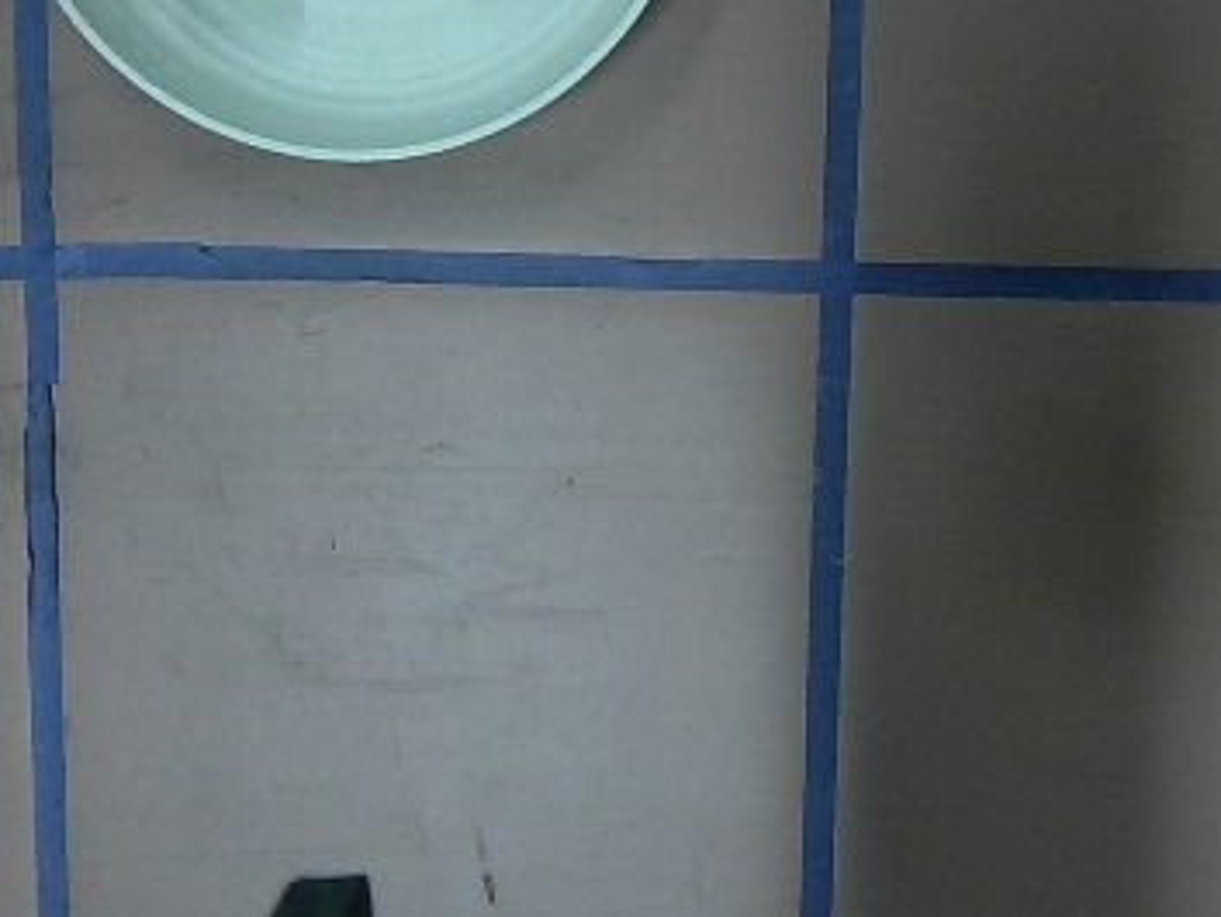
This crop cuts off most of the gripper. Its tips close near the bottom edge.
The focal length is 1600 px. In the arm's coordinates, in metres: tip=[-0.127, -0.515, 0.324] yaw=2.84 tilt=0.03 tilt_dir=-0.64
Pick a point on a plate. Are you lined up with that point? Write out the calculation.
Plate: at (392, 25)
Where the gripper would land: (803, 422)
Offset right in the picture ≈ -0.120 m
Offset up in the picture ≈ 0.119 m
Picture right, in the arm's axes = (cos(yaw), sin(yaw)) = (cos(2.84), sin(2.84)) = (-0.955, 0.297)
Picture up, in the arm's axes = (-sin(yaw), cos(yaw)) = (-0.297, -0.955)
Move = offset right × picture right + offset up × picture up = -0.120 × (-0.955, 0.297) + 0.119 × (-0.297, -0.955) = (0.079, -0.149) m
Goal = tip + move = (-0.127, -0.515) + (0.079, -0.149) = (-0.048, -0.664) m
Length of the move = √(0.079² + (-0.149)²) = 0.169 m
Lined up (within 0.02 m)? 0.169 ≥ 0.02, so no
